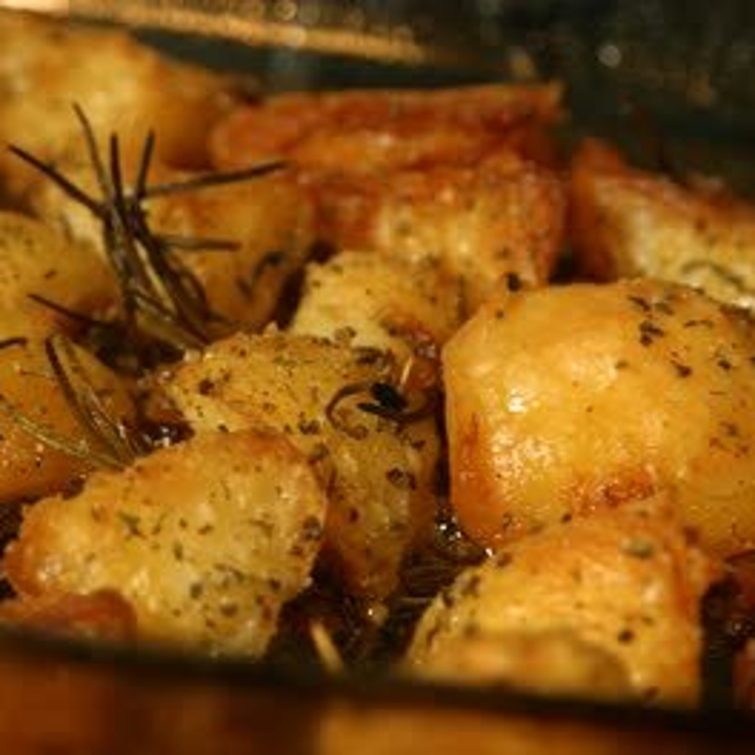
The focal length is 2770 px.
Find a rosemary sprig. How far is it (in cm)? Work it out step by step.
Location: (147, 250)
Opposite edges: (78, 107), (198, 347)
Span in the image = √((198 − 78)² + (347 − 107)²) = 268 px
Actual span ≈ 4.1 cm
Depth = focal length × actual span / span in the image = 2770 × 4.1 / 268 = 42.4 cm
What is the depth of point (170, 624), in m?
0.345
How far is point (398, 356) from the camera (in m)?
0.404
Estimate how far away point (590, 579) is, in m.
0.339
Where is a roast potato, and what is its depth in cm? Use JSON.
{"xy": [636, 418], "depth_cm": 37.3}
